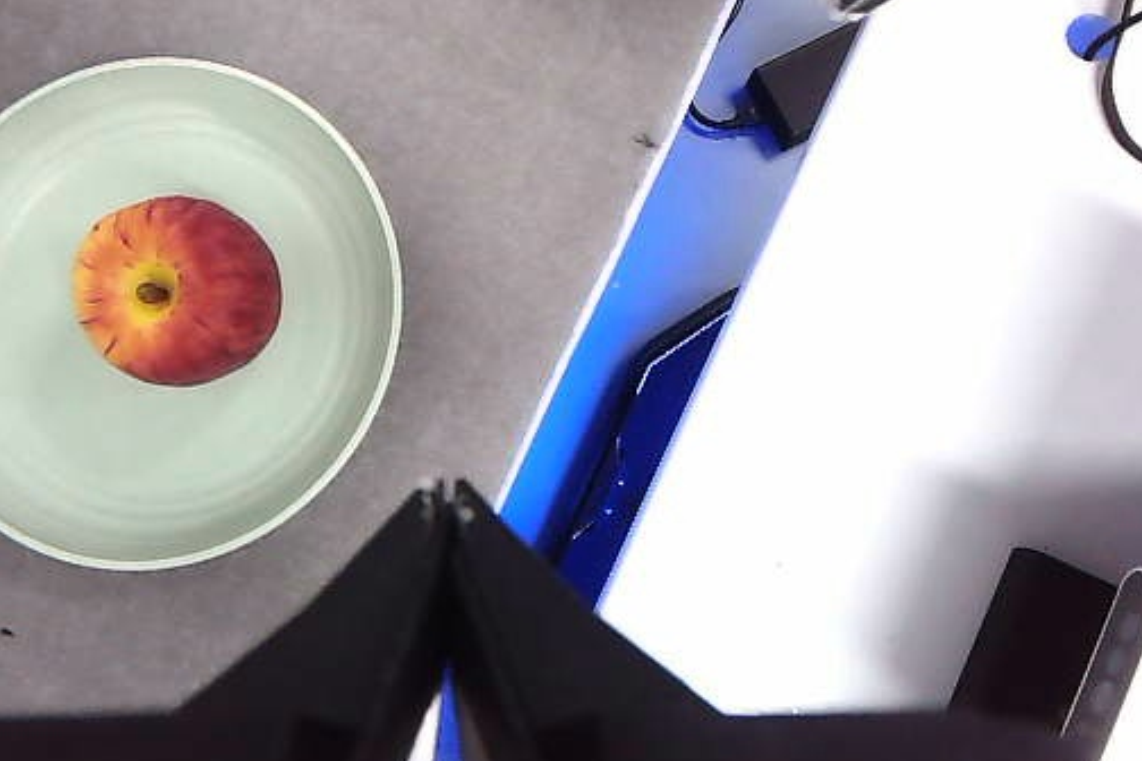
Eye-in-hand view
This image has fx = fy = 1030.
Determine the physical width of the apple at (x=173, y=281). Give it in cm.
Probably around 7.4 cm.
